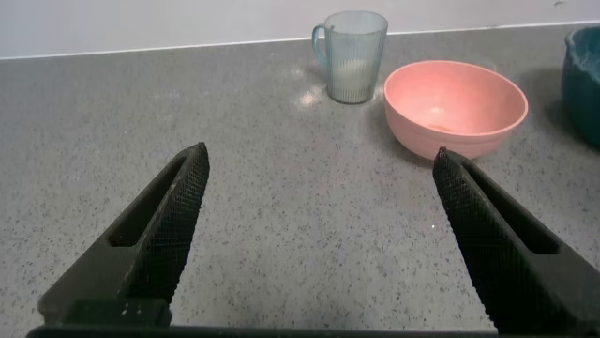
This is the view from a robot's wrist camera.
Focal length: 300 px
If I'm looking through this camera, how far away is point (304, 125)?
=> roughly 42.5 centimeters
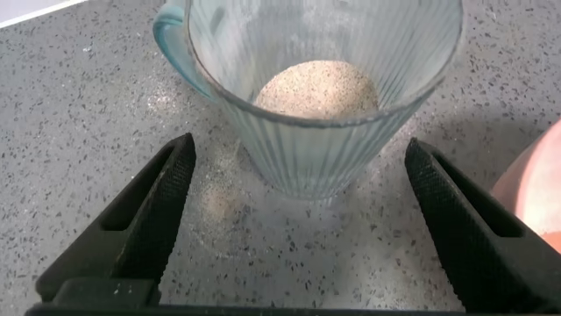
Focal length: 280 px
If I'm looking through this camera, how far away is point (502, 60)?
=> roughly 19.8 centimeters
